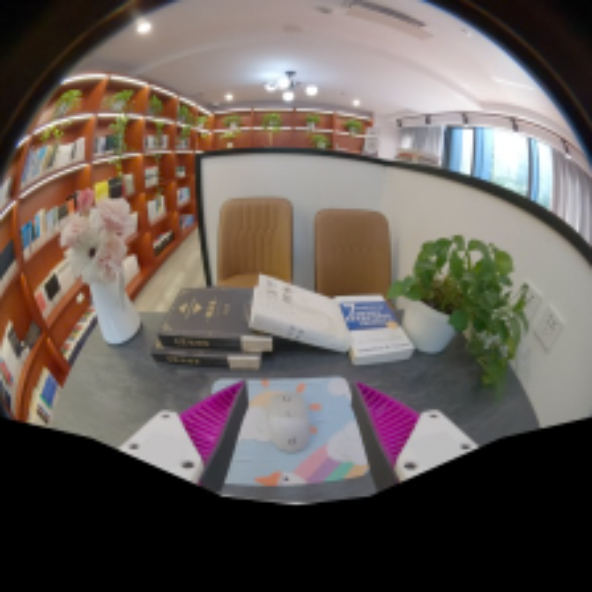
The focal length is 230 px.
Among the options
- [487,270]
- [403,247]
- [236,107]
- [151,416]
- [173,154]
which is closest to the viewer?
[487,270]

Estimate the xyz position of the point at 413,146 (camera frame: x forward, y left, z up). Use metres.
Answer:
(3.124, -2.123, 2.695)

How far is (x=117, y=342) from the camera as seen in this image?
17.04 inches

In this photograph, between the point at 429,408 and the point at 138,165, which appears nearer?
the point at 429,408

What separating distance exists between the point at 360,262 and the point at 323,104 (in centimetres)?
411.0

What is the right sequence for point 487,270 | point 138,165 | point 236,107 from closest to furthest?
point 487,270
point 138,165
point 236,107

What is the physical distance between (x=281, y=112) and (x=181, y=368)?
4.693 metres

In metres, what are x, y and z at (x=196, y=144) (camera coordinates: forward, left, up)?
(3.057, 1.713, 2.599)

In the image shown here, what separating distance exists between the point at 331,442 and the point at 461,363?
0.374 metres

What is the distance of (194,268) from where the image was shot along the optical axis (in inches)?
97.99

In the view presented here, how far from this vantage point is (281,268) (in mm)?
1276

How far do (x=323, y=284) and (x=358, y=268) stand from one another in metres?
0.191

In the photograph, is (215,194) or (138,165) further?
(138,165)

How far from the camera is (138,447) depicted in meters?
0.061

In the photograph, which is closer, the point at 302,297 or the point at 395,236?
the point at 302,297

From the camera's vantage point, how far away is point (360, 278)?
3.595ft

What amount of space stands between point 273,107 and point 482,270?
15.350ft

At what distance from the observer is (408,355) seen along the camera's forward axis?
453 mm

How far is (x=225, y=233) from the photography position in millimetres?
1211

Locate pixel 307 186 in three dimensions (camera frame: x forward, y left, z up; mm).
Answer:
(1251, -66, 638)

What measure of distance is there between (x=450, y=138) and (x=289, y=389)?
397.6cm

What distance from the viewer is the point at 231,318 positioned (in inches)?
17.88

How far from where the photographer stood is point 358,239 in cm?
104.3
